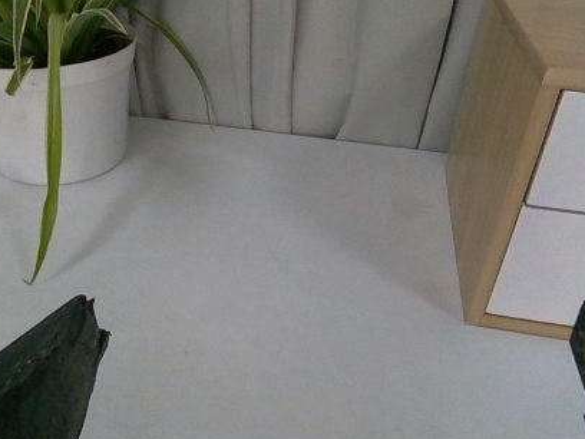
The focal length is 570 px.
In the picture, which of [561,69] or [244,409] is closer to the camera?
[561,69]

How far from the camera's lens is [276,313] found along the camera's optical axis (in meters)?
0.456

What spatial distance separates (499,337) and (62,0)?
1.486 ft

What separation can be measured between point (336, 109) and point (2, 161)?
0.373 meters

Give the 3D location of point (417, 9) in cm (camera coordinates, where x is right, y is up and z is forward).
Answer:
(12.9, 21.6, 58.7)

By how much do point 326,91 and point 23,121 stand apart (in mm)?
331

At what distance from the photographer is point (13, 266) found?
47.8 centimetres

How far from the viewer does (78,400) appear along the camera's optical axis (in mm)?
90

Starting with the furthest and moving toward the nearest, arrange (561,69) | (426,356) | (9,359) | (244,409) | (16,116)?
1. (16,116)
2. (426,356)
3. (244,409)
4. (561,69)
5. (9,359)

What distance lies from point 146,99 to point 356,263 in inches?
14.46

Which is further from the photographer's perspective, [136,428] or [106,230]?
[106,230]

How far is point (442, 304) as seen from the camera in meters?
0.473

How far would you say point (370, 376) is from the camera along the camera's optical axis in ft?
1.341

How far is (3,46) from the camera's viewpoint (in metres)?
0.501

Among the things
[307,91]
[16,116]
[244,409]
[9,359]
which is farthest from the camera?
[307,91]

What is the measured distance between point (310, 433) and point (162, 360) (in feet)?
0.385

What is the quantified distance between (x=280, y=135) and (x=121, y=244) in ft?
0.914

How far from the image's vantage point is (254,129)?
72.4 centimetres

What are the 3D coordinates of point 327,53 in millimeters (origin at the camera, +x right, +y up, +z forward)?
(39, 186, 640)

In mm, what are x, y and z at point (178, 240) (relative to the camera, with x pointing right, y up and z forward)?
(-105, -19, 524)

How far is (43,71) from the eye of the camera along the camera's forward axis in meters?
0.486

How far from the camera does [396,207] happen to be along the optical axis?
59.5 centimetres
